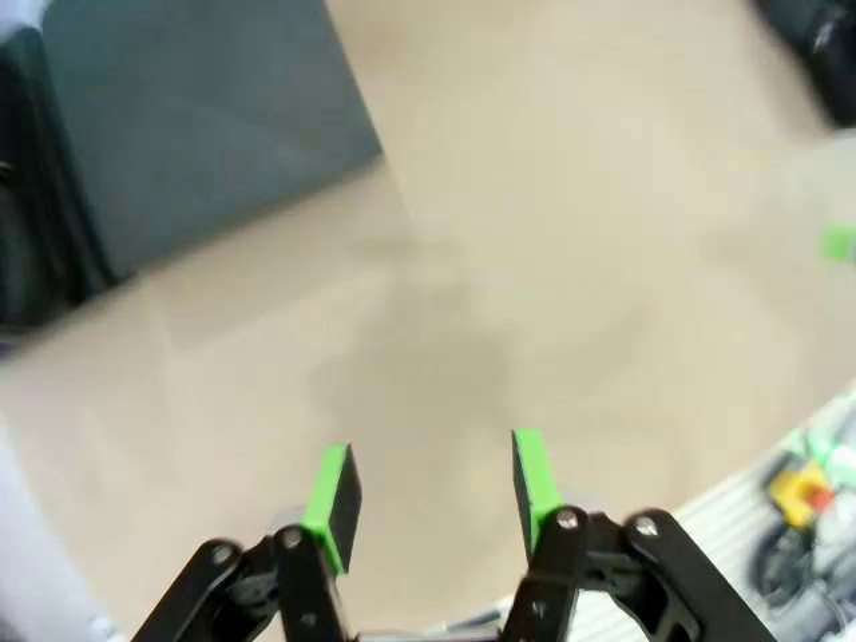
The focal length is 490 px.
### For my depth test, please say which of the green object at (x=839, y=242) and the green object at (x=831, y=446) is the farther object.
The green object at (x=831, y=446)

